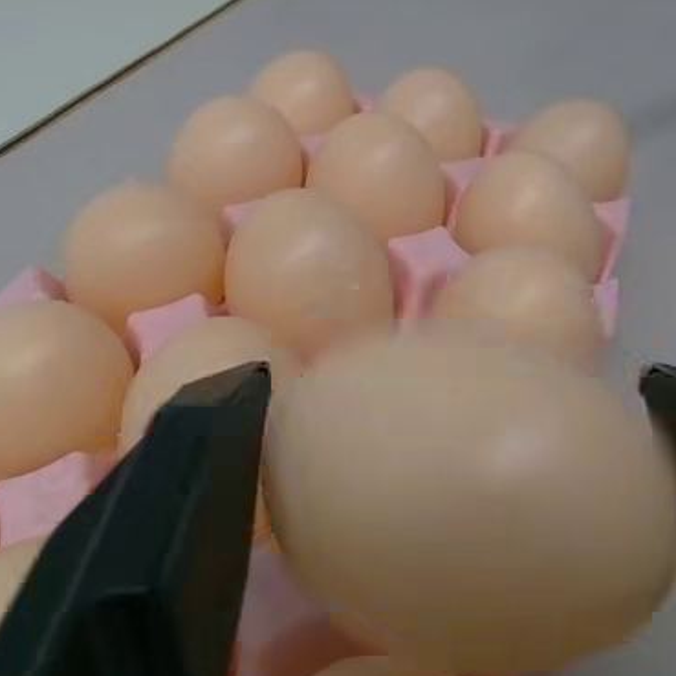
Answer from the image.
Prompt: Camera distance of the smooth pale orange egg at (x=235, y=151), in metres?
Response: 0.19

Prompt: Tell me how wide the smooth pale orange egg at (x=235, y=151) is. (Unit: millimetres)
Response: 37

